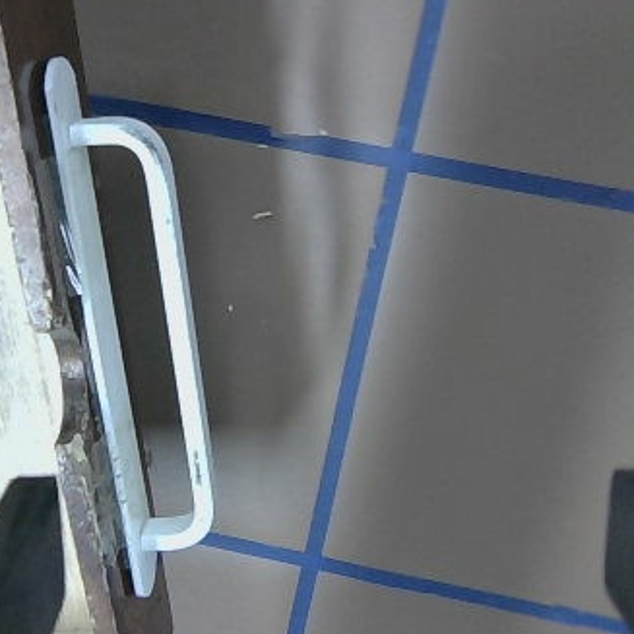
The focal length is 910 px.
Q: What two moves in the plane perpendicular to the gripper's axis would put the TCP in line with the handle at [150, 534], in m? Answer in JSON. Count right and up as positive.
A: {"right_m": -0.060, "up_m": -0.098}
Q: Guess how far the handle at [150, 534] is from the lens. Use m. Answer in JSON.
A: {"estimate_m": 0.345}
